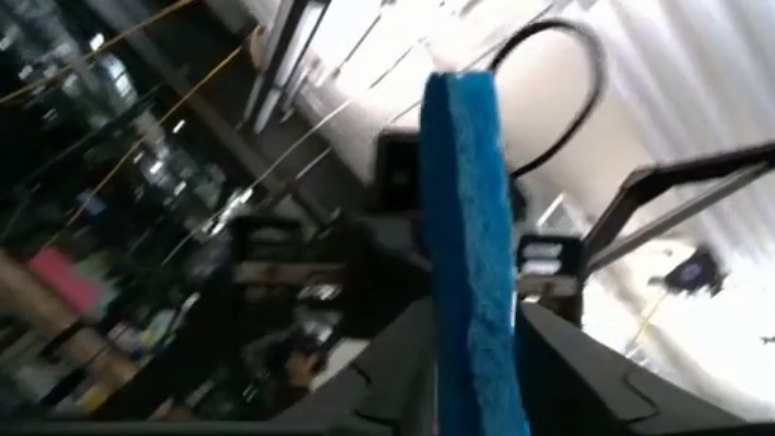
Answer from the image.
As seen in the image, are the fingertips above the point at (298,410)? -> Yes.
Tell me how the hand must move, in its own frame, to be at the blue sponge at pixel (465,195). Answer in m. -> Move 0.004 m to the left, 0.028 m up and 0.007 m forward.
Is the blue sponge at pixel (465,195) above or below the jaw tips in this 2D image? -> In the 2D image, the blue sponge at pixel (465,195) is above the jaw tips.
